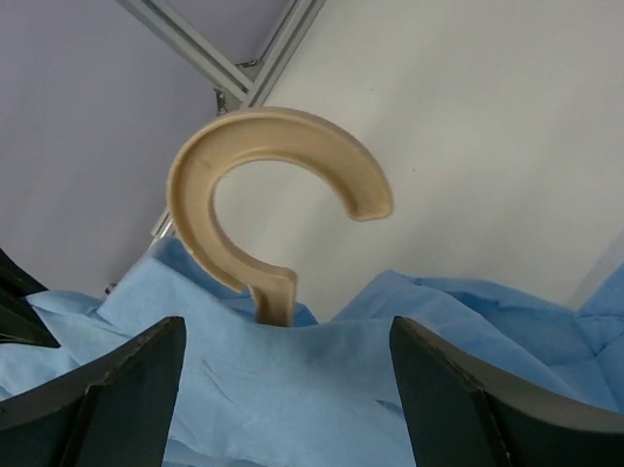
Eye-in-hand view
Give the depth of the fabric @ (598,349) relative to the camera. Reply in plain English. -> From the viewpoint of this photo, the fabric is 0.420 meters away.
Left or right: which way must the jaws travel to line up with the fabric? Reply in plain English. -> The side of the gripper that the fabric is on is the right.
